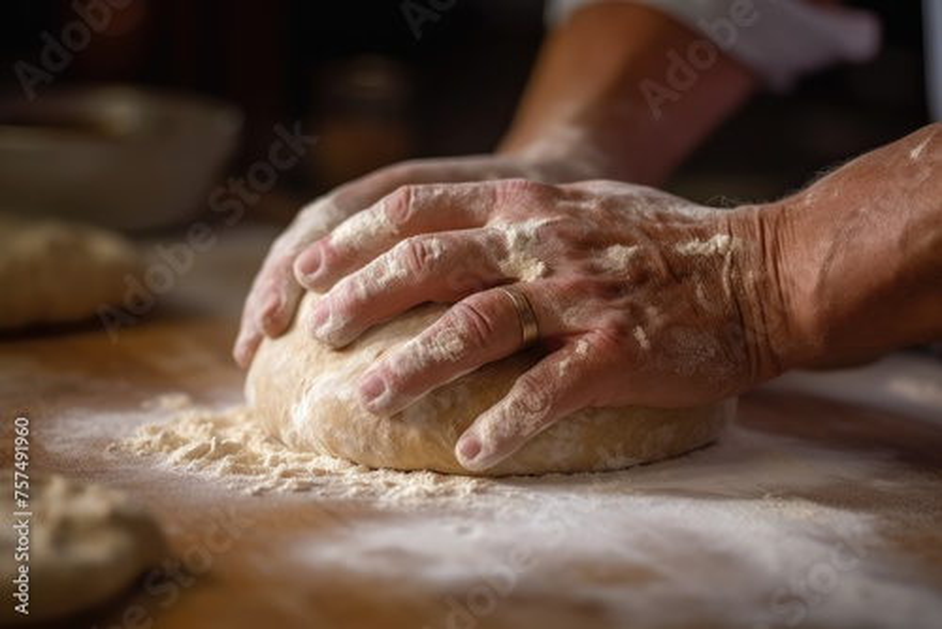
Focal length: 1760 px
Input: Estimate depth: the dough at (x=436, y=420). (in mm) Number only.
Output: 638
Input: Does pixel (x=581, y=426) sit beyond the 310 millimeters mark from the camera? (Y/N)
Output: Y
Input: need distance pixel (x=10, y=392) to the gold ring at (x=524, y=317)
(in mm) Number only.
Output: 248
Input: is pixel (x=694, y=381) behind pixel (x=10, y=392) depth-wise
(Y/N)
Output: N
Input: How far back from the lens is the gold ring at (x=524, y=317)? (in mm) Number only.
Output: 632
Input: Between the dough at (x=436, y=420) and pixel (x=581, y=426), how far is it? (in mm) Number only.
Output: 54
